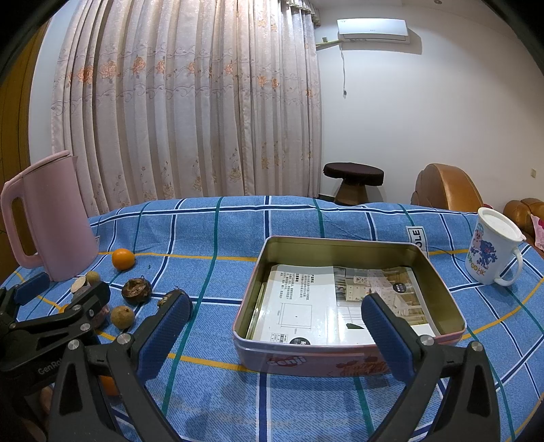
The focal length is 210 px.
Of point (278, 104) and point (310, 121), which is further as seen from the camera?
point (310, 121)

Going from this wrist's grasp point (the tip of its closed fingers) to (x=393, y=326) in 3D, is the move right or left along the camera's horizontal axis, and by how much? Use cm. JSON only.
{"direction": "right", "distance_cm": 4.9}

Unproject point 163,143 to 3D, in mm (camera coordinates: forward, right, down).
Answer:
(911, -583, -475)

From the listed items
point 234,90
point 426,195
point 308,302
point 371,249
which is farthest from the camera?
point 426,195

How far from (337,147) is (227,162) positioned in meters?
1.547

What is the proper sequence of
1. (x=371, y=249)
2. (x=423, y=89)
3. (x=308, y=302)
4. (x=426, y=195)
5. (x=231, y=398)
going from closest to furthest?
1. (x=231, y=398)
2. (x=308, y=302)
3. (x=371, y=249)
4. (x=426, y=195)
5. (x=423, y=89)

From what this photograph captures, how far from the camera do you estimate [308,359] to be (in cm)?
12.7

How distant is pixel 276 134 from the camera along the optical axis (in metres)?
1.635

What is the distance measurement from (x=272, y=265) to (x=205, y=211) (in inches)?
5.48

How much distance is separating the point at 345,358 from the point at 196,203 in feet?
1.023

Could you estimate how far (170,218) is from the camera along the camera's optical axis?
0.317m

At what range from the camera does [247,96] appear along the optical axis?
1.198 meters

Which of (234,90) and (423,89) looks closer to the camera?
(234,90)

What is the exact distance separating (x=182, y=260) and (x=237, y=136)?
123.4cm

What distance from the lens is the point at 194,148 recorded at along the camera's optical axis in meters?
1.053

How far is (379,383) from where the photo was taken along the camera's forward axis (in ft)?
0.411

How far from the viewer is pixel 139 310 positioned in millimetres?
198

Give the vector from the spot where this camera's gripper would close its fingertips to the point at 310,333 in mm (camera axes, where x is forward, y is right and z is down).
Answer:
(52, 34, 58)

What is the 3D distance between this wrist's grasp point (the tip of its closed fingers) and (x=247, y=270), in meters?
0.146

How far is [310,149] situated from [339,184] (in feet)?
1.946

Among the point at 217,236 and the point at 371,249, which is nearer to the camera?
the point at 371,249

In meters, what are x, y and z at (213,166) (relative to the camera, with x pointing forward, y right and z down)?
(1.221, -0.384, -0.426)

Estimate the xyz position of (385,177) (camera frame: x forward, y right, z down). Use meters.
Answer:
(2.094, 1.277, -0.655)

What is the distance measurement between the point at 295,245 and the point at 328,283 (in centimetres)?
6.2

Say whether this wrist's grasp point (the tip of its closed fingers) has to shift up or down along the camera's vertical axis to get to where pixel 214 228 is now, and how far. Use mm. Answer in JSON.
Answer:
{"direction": "up", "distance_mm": 45}

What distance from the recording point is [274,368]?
13.9 cm

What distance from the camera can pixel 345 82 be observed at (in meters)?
1.820
